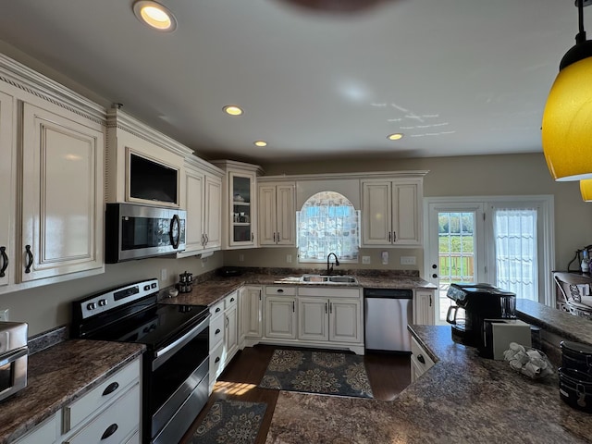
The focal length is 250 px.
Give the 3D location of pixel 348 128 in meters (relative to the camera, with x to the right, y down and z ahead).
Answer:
(0.52, -0.94, 2.54)

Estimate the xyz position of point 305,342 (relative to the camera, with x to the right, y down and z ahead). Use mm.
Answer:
(123, 1524, 3205)

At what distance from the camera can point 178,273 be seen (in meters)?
2.84

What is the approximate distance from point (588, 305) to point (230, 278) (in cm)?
412

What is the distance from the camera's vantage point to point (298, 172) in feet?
12.9

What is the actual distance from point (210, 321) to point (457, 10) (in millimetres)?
2705

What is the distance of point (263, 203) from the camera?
12.1ft

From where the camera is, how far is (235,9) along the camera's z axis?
1.14 m

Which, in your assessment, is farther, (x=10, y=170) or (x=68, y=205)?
(x=68, y=205)

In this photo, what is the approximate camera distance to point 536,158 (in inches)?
135

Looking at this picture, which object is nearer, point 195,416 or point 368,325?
point 195,416

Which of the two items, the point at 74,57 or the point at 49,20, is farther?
the point at 74,57

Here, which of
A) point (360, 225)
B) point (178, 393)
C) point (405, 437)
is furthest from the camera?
point (360, 225)

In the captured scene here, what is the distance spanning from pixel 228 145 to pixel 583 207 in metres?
4.67

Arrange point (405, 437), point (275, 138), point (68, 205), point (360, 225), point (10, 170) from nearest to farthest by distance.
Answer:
point (405, 437)
point (10, 170)
point (68, 205)
point (275, 138)
point (360, 225)

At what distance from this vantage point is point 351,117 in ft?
7.53

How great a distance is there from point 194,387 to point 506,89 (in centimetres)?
322

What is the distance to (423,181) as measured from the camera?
3539 mm

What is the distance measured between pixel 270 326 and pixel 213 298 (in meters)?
1.10

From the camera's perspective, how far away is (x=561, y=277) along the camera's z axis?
3.11 metres

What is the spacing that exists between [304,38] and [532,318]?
6.52 feet

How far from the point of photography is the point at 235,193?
3.43 m

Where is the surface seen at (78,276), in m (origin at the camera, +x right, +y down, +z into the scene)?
(-1.21, 0.30, 1.41)
